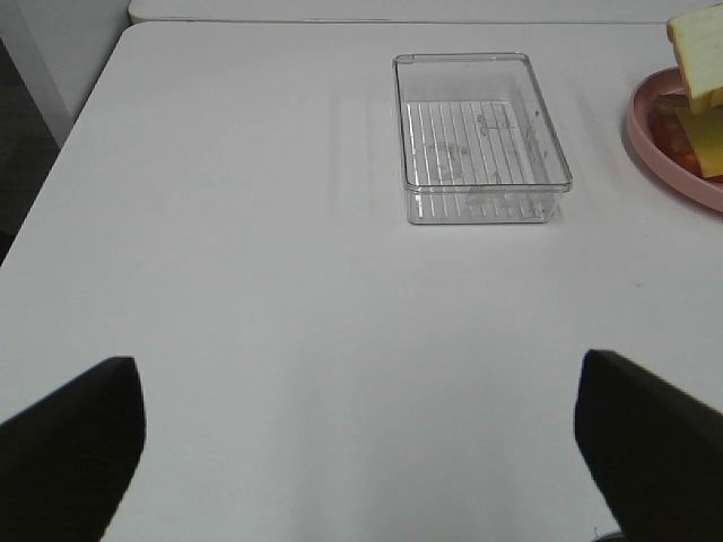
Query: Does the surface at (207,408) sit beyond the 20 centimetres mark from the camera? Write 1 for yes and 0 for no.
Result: 1
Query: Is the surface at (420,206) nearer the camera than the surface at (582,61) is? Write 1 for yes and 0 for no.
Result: 1
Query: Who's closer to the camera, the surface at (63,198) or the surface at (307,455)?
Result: The surface at (307,455) sits closer.
